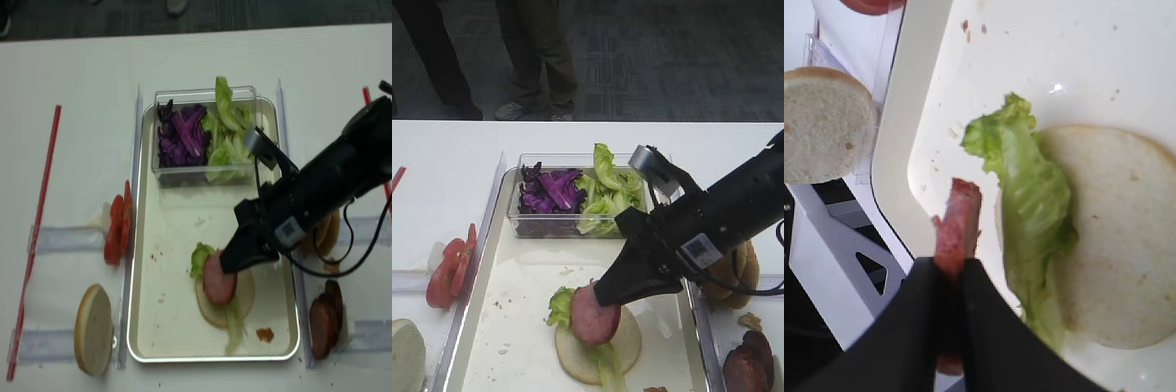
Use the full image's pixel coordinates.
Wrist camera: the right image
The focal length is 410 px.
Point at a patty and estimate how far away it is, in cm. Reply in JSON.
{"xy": [957, 223], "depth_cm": 11.5}
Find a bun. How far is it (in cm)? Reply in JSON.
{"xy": [1128, 240], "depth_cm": 14.9}
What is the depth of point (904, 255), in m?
0.32
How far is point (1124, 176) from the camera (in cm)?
14.8
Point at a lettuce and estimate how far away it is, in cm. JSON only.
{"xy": [1029, 215], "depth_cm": 14.9}
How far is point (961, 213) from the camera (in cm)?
11.7
